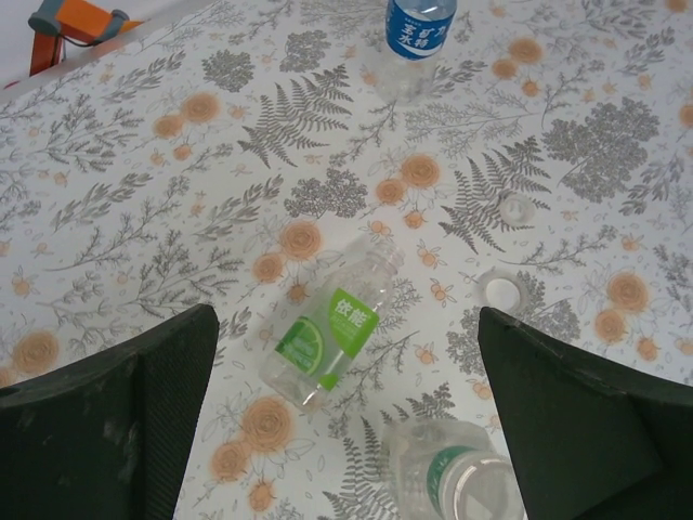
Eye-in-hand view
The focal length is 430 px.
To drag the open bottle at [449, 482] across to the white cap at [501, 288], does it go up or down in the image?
up

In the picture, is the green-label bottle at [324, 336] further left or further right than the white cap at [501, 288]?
left

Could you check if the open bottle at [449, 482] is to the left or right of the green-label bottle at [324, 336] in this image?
right

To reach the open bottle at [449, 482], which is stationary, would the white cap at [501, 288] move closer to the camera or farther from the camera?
closer

